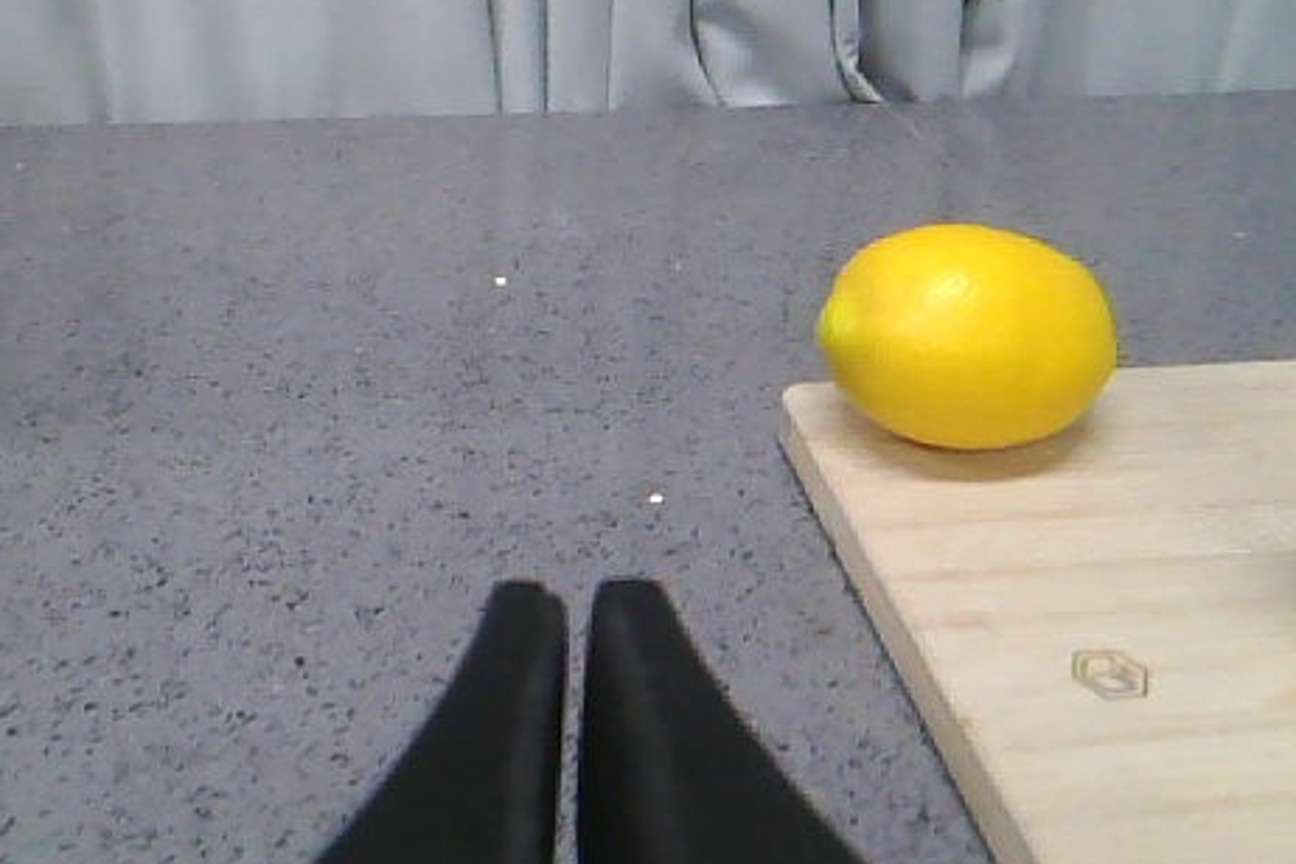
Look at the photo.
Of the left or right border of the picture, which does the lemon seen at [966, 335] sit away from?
left

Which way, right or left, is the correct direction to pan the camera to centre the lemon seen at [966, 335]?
right

